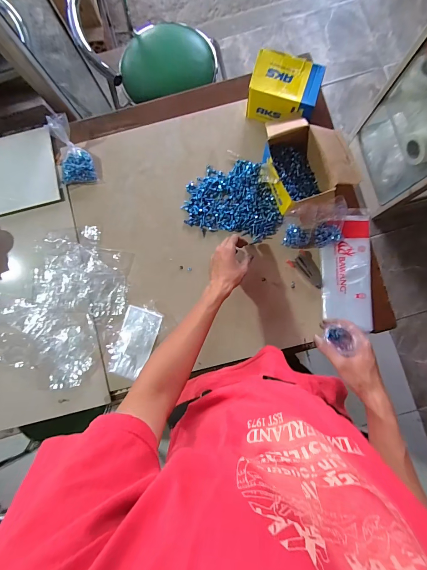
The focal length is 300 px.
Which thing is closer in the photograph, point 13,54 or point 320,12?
point 13,54

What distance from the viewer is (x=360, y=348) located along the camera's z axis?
1.564 feet

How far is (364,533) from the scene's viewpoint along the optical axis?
0.237 meters

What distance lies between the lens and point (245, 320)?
2.262 feet

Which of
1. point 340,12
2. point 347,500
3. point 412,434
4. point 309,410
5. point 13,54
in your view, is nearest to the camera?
point 347,500

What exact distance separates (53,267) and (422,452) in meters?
1.652

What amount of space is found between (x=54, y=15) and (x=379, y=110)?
1141 millimetres

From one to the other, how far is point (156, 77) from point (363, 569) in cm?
129.4

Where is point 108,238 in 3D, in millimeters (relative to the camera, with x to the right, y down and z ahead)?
(-250, -111, 706)

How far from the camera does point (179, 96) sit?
0.745 m

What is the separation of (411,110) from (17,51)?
1.166 m

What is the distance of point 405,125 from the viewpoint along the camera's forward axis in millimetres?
1064

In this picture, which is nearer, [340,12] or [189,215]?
[189,215]

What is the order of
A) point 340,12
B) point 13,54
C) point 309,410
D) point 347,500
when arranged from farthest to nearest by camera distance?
point 340,12 → point 13,54 → point 309,410 → point 347,500

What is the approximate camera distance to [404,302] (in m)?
1.418

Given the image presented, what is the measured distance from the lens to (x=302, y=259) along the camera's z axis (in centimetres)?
67.8

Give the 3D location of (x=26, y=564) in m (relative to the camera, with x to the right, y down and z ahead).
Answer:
(-0.107, 0.160, 0.177)

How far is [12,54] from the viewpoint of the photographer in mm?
586

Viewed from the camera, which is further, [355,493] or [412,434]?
[412,434]

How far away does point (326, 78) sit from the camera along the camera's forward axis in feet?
4.883

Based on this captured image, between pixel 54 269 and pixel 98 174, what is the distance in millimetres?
248

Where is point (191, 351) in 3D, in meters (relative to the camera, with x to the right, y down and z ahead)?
(-0.035, 0.104, 0.471)

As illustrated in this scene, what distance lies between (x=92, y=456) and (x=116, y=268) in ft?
1.607
